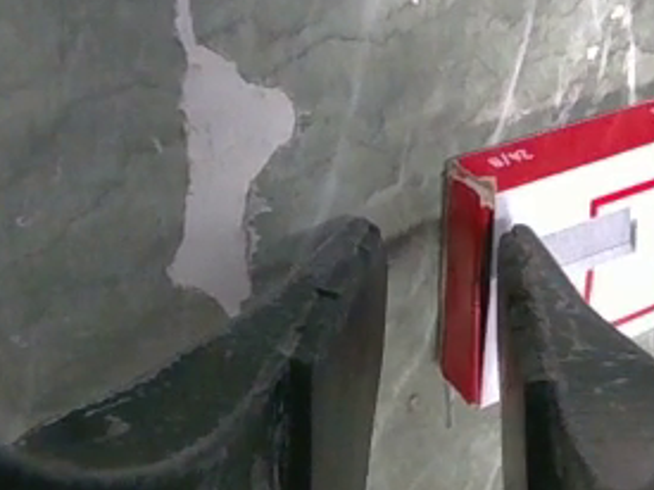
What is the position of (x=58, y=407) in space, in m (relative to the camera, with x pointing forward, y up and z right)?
(0.137, -0.020, -0.033)

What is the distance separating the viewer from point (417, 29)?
5.65 inches

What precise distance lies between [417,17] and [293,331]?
2.30 inches

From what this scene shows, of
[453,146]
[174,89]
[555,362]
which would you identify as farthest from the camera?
[453,146]

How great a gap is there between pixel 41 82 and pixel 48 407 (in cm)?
4.2

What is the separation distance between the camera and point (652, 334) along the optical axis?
8.18 inches

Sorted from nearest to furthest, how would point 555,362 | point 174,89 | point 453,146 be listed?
1. point 555,362
2. point 174,89
3. point 453,146

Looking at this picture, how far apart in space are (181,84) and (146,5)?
11 millimetres

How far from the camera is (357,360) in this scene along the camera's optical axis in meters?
0.122

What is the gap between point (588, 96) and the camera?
169mm

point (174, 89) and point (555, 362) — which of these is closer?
point (555, 362)

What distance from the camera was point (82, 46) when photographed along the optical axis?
0.390ft

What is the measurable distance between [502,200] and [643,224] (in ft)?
0.109

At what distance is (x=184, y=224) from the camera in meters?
0.136

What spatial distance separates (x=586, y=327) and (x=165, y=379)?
0.132 ft

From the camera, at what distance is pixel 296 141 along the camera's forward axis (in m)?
0.140

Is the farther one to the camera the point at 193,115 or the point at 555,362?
the point at 193,115

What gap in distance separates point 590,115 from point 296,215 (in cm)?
5.8

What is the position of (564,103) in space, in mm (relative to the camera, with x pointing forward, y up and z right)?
(166, 23, 40)

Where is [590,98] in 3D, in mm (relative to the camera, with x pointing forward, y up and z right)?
(169, 25, 45)

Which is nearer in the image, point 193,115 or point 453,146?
point 193,115

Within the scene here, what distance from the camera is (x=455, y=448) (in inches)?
7.30

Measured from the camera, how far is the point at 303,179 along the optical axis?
0.144 metres
